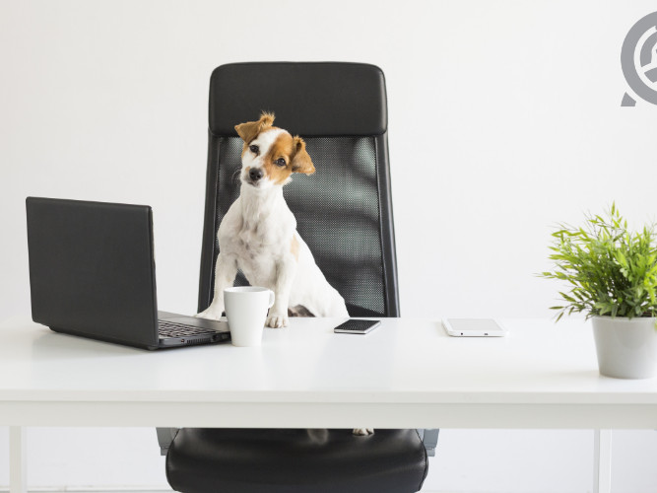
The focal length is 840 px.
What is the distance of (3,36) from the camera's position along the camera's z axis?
239 centimetres

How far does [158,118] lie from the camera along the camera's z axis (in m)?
2.42

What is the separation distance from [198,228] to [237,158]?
769 millimetres

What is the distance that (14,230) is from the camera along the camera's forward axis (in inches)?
96.0

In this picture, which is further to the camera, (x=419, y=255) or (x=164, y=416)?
(x=419, y=255)

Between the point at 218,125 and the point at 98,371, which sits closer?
the point at 98,371

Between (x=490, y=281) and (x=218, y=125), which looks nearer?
(x=218, y=125)

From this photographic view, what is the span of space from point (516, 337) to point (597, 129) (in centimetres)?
129

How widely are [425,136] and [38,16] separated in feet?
3.80

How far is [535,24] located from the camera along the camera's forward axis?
7.95 ft

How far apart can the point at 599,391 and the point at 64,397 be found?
0.64 m

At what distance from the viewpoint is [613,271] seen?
1059 millimetres

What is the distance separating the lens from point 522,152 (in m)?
2.45

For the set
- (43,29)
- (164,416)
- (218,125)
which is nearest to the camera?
(164,416)

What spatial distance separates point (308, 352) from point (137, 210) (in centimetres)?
32

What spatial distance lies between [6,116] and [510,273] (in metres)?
1.54

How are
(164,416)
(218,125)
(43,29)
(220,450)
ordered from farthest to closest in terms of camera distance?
(43,29), (218,125), (220,450), (164,416)

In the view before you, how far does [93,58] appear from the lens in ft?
7.87

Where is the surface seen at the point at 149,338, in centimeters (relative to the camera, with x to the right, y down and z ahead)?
(-25, 13, 118)

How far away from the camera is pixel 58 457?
2507 millimetres

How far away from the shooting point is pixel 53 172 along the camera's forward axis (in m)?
2.42

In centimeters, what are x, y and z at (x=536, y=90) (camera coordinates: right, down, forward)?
(60, -45, 244)

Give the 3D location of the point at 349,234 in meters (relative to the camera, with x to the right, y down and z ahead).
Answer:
(0.04, -0.03, 1.73)
